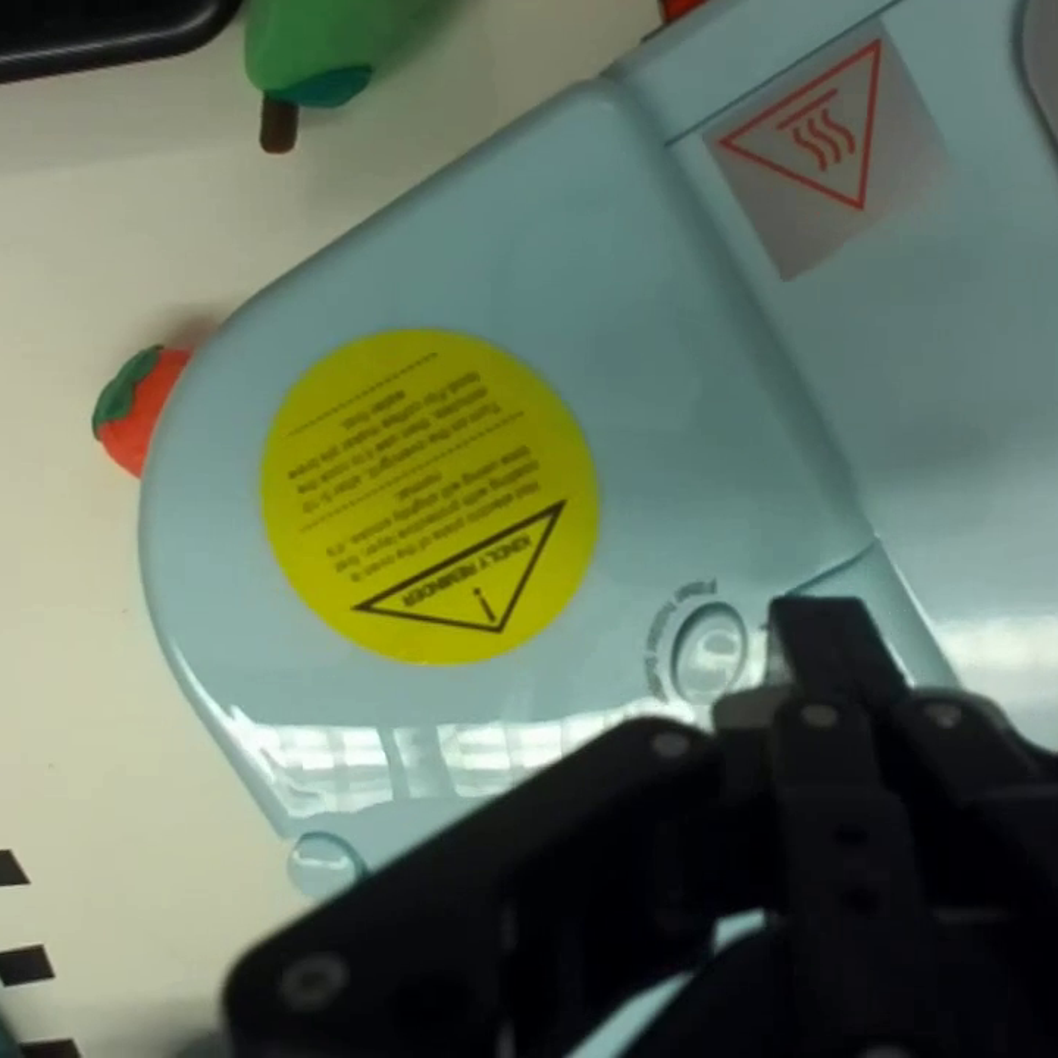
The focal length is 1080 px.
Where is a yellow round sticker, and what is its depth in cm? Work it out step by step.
Pixel: (429, 457)
Endpoints: (262, 497), (598, 497)
Size in pixels = 598 − 262 = 336 px
Physical size ≈ 6.4 cm
Distance from the camera = focal length × physical size / size in pixels = 1080 × 6.4 / 336 = 20.6 cm
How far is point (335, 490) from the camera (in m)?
0.203
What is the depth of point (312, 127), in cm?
38.4
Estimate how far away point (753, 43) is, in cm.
18.2
